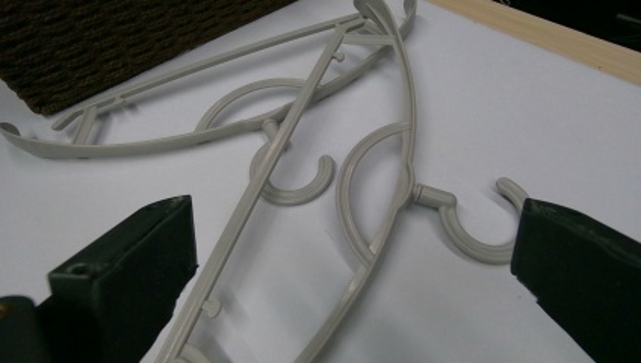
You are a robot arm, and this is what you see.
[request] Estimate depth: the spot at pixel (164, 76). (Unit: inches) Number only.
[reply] 13.0
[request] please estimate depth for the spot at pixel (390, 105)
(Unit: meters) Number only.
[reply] 0.297
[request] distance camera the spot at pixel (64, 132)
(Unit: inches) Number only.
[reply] 11.9
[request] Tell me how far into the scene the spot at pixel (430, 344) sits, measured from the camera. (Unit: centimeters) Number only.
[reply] 18.1
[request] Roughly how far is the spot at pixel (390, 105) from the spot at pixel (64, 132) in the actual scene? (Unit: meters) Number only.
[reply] 0.303
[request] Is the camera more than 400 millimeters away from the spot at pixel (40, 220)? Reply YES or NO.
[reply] NO
